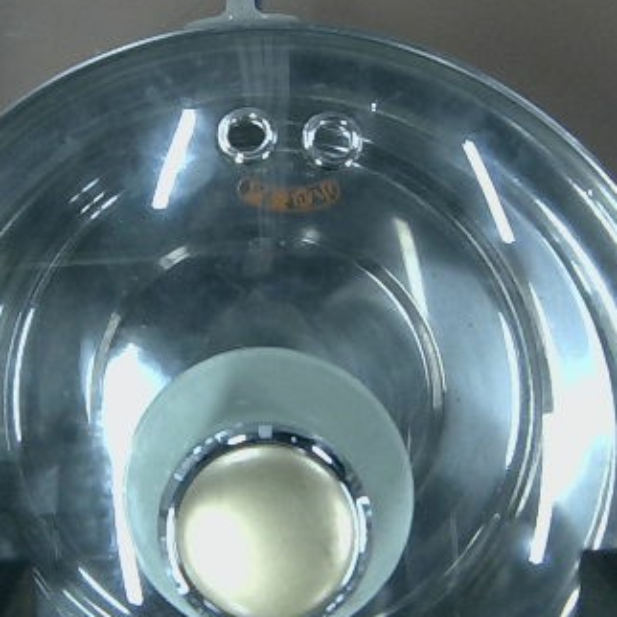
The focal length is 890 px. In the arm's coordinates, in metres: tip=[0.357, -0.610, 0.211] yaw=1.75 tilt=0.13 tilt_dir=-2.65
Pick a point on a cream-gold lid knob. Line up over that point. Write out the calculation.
Cream-gold lid knob: pixel (267, 535)
Going straight down, the gripper lands at: (298, 539)
Error right in the image ≈ -0.006 m
Error up in the image ≈ 0.001 m
Image right, in the arm's axes = (cos(yaw), sin(yaw)) = (cos(1.75), sin(1.75)) = (-0.178, 0.984)
Image up, in the arm's axes = (-sin(yaw), cos(yaw)) = (-0.984, -0.178)
Move = error right · image right + error up · image up = -0.006 · (-0.178, 0.984) + 0.001 · (-0.984, -0.178) = (0.000, -0.006) m
New position = tip + move = (0.357, -0.610) + (0.000, -0.006) = (0.357, -0.616) m
Length of the move = √(0.000² + (-0.006)²) = 0.006 m
Lined up before the move (within 0.02 m)? 0.006 < 0.02, so yes
